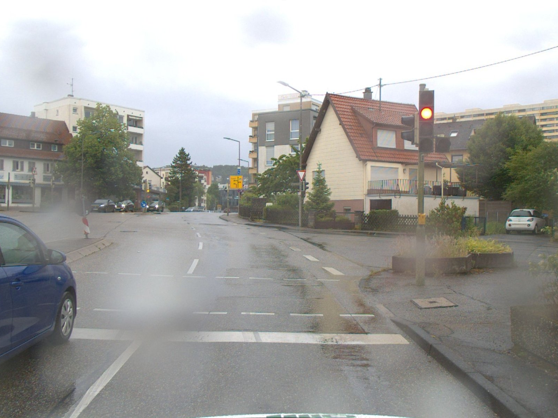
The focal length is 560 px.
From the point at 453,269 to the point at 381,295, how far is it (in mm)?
2670

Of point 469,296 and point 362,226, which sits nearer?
point 469,296

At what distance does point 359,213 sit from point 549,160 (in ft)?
39.0

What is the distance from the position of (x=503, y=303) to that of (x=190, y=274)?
21.7 ft

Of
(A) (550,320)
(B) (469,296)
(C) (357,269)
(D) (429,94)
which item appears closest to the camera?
(A) (550,320)

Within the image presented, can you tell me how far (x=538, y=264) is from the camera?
19.2ft

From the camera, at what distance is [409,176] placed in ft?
129

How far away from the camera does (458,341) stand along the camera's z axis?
5.87 m

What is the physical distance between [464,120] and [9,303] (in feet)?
210

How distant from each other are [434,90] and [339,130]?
1185 inches

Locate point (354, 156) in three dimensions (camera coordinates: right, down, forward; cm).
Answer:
(516, -344, 3853)

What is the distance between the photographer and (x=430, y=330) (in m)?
6.40

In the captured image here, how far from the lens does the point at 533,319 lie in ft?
17.5

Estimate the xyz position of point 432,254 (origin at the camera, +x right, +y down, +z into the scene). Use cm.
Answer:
(323, 92, 1184)

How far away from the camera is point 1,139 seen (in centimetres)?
7606

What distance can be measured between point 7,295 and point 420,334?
14.5 feet

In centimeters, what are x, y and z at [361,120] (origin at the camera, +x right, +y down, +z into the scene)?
(583, -597, 3980)

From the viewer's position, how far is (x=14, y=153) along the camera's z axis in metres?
77.0

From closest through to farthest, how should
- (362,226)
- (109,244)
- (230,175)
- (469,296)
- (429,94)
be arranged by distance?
(469,296) < (429,94) < (109,244) < (362,226) < (230,175)

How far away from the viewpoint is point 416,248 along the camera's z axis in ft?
39.1

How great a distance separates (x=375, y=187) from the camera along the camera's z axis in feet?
124

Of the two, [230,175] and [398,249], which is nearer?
[398,249]

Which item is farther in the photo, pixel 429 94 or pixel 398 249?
pixel 398 249
